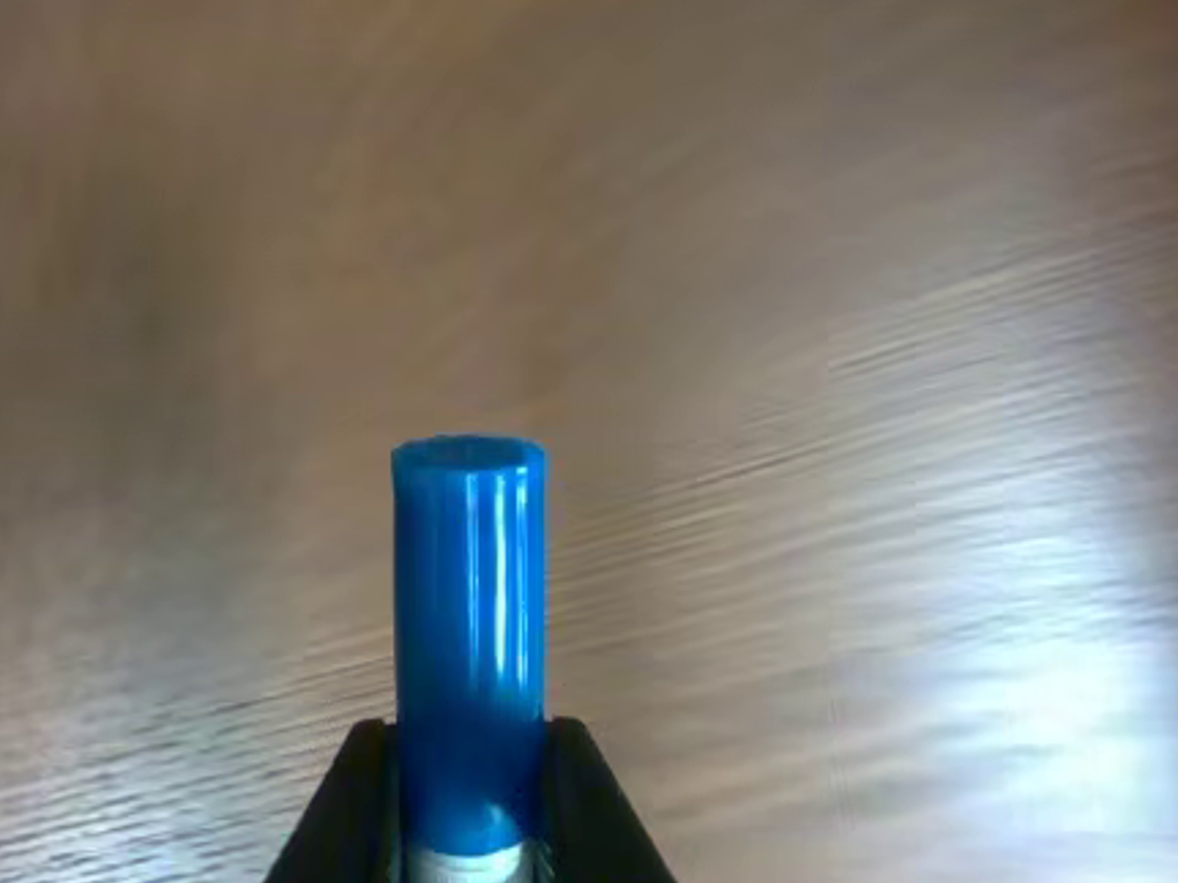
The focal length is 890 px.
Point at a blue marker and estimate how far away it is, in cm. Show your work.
Position in the image: (468, 477)
Endpoints: (397, 687), (542, 687)
Span in pixels = 542 − 397 = 145 px
True span ≈ 1.4 cm
Distance from the camera = focal length × true span / span in pixels = 890 × 1.4 / 145 = 8.6 cm
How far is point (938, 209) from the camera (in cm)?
11.8
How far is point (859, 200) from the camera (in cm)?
11.8
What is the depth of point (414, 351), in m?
0.121
